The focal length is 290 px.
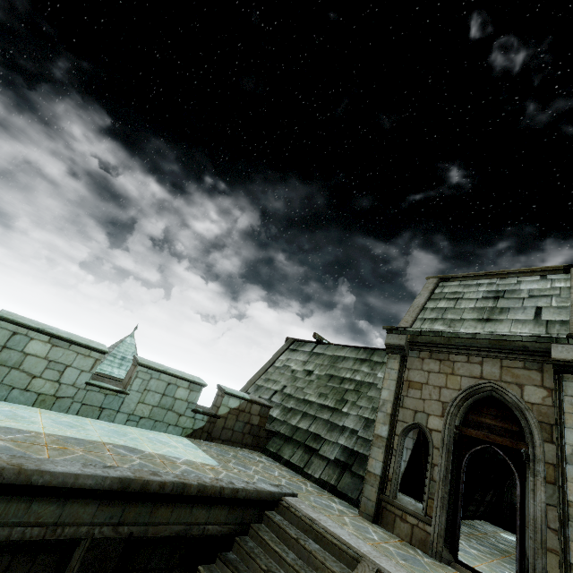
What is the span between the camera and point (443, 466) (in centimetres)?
658

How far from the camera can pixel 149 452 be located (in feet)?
20.8

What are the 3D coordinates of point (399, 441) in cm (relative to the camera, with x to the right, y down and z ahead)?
(295, 404, 745)

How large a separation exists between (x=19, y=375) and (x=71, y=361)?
961 mm

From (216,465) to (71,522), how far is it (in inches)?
140

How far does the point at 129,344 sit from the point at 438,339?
3763 cm

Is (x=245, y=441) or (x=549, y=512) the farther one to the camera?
(x=245, y=441)

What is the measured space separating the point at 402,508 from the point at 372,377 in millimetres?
5491

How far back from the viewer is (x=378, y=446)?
25.1 ft

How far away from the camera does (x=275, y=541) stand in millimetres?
5688

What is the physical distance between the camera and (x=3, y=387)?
632 cm

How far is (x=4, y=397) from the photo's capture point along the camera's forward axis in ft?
20.8

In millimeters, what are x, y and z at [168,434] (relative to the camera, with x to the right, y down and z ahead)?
(-3519, 4428, 8562)

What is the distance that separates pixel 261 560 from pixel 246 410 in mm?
5390

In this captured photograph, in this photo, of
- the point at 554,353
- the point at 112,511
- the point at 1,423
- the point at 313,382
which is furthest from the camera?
the point at 313,382

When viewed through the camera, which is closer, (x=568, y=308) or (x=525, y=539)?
(x=525, y=539)

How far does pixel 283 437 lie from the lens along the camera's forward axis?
11055 mm

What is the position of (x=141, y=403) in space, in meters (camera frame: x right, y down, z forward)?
(-4.15, 3.34, 8.18)

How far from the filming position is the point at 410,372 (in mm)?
8133

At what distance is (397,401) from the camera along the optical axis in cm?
798

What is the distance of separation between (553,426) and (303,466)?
6899 millimetres

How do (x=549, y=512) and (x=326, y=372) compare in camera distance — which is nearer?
(x=549, y=512)

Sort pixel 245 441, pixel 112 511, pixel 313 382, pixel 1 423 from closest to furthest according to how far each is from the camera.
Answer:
pixel 112 511 < pixel 1 423 < pixel 245 441 < pixel 313 382
